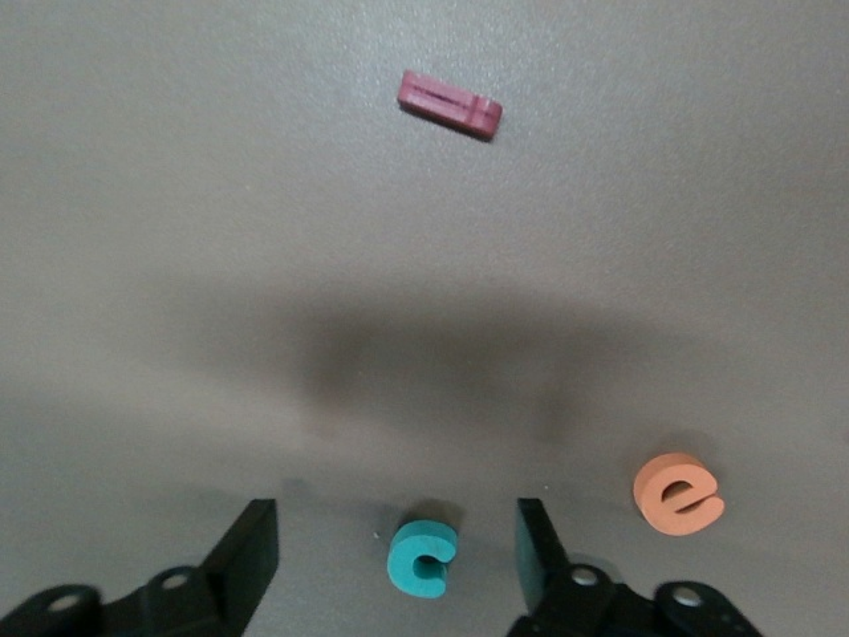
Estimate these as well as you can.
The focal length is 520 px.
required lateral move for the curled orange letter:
Right
